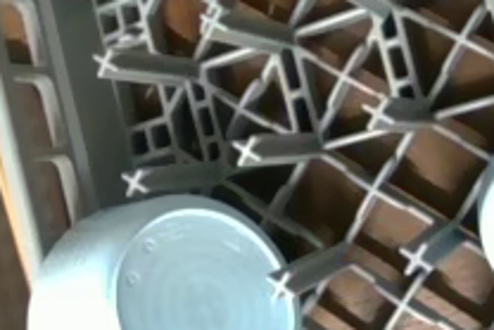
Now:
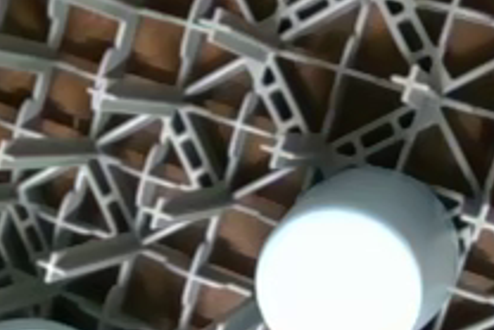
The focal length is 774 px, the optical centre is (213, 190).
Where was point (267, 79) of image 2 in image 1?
out of view
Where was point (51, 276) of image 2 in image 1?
[243, 160]
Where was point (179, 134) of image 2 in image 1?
[388, 38]
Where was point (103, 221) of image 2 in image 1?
[285, 117]
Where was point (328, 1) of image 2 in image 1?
out of view
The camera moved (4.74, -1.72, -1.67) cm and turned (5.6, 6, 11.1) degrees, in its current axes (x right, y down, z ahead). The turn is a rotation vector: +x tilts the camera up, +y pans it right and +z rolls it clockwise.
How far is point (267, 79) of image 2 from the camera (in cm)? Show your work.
Same point in image 1: out of view, so can't triangulate
Depth by eye ≈ 36.4 cm
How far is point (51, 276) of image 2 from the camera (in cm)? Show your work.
Same point in image 1: (243, 160)
Lens distortion: small
Corrected for the turn = (243, 160) rotated by (-5.6, -6, -11.1) degrees = (163, 238)
Disparity in x = 163 - 51 = 112 px
Pixels from centre = 163 - 213 = -50 px
Depth = (focal length · move right - pixels from centre · move ahead) / disparity = (774 · 4.74 - (-50) · (-1.67)) / 112 = (3668.76 - 83.5) / 112 = 3585.26 / 112 = 32.0 cm
